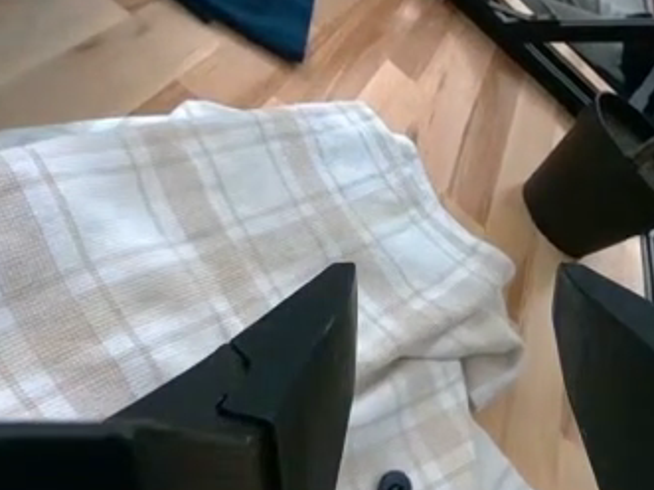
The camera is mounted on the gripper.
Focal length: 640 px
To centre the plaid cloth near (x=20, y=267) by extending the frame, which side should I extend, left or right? Left.
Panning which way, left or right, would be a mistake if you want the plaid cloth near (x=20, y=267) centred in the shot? Right.
